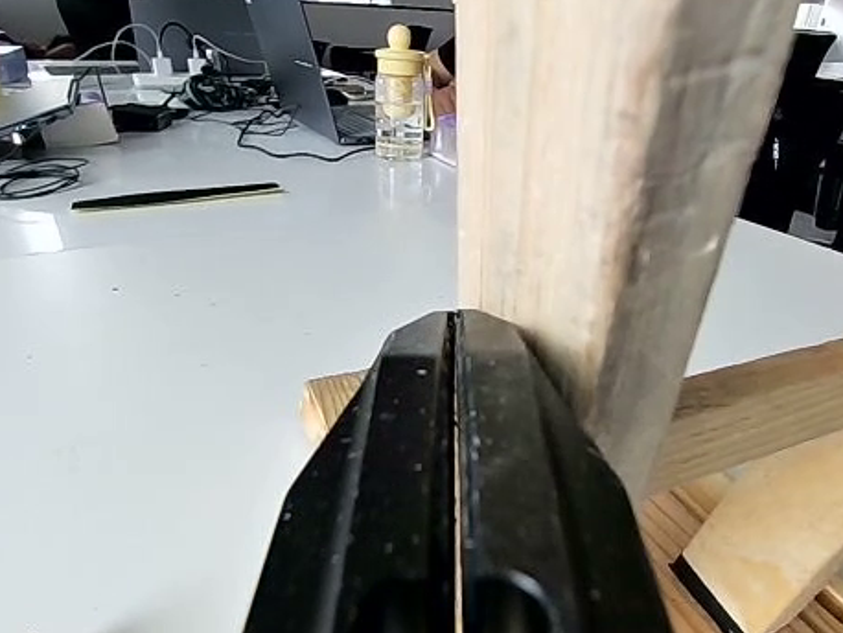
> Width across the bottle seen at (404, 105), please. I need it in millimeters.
Around 77 millimeters
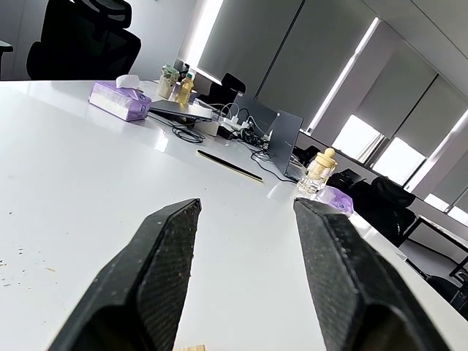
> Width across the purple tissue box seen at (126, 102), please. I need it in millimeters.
Around 69 millimeters
